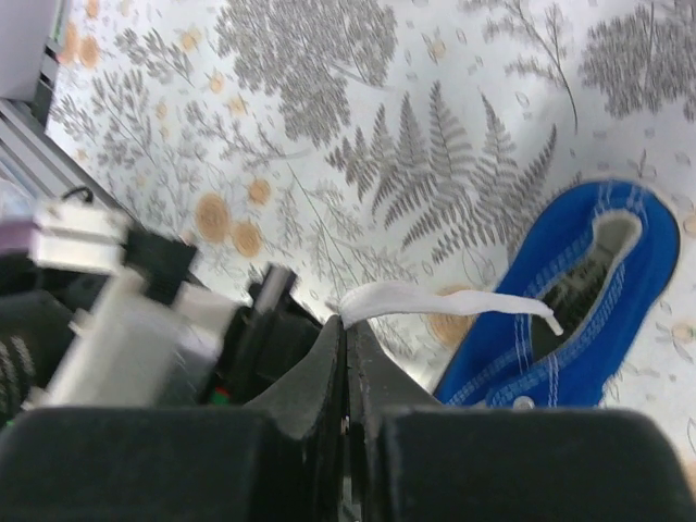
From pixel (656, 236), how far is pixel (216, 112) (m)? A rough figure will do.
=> Somewhere around 0.31 m.
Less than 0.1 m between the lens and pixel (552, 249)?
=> No
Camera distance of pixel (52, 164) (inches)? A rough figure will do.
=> The camera is 20 in from pixel (52, 164).
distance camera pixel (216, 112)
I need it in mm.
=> Its depth is about 369 mm.
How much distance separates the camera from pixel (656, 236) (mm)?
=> 179 mm or so.
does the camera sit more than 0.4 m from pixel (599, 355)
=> No
